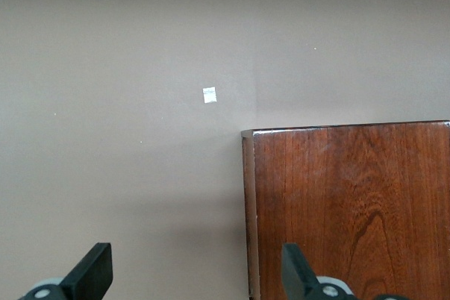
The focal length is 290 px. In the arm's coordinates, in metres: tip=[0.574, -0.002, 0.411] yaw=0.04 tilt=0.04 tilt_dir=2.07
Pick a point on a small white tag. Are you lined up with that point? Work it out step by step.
Small white tag: at (210, 95)
Going straight down, the gripper lands at: (214, 164)
Error right in the picture ≈ -0.006 m
Error up in the picture ≈ 0.138 m
Picture right, in the arm's axes = (cos(yaw), sin(yaw)) = (cos(0.04), sin(0.04)) = (0.999, 0.040)
Picture up, in the arm's axes = (-sin(yaw), cos(yaw)) = (-0.040, 0.999)
Move = error right × picture right + error up × picture up = -0.006 × (0.999, 0.040) + 0.138 × (-0.040, 0.999) = (-0.012, 0.138) m
New position = tip + move = (0.574, -0.002) + (-0.012, 0.138) = (0.562, 0.136) m
Distance to move = √((-0.012)² + 0.138²) = 0.139 m
Lined up (within 0.02 m)? 0.139 ≥ 0.02, so no
